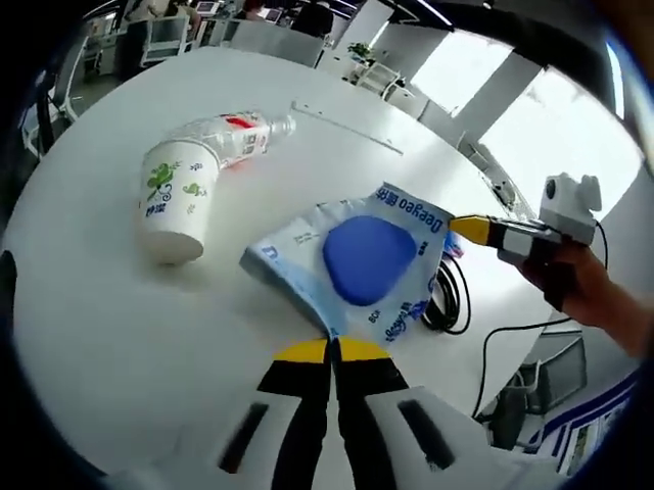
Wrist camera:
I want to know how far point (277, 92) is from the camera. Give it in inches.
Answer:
It's about 15.4 inches away.
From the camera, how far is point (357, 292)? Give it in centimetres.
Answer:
I'd estimate 17.9 centimetres.
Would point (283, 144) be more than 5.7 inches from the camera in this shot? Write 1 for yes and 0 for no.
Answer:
1
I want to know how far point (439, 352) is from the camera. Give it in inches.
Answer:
It's about 8.2 inches away.
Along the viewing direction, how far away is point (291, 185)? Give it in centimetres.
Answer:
Roughly 24.4 centimetres from the viewpoint.
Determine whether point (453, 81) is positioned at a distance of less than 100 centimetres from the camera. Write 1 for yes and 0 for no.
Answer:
0
